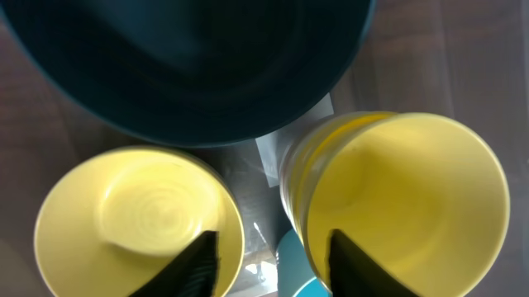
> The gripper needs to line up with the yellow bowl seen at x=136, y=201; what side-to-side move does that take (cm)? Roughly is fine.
10 cm to the left or so.
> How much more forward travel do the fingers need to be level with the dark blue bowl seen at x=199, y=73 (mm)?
About 125 mm.
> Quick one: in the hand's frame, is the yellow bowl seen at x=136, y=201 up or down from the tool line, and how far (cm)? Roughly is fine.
The up/down move of the end effector in its own frame that lines it up with the yellow bowl seen at x=136, y=201 is 5 cm down.
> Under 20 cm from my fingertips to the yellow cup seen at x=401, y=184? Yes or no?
yes
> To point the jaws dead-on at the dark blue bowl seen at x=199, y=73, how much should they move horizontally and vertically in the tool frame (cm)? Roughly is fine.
The alignment correction needed for the dark blue bowl seen at x=199, y=73 in the end effector's frame is 5 cm to the left and 4 cm up.
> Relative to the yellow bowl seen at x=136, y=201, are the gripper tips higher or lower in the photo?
In the photo, the gripper tips appear lower than the yellow bowl seen at x=136, y=201.
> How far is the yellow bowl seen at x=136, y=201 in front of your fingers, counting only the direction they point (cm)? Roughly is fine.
About 9 cm along the axis.
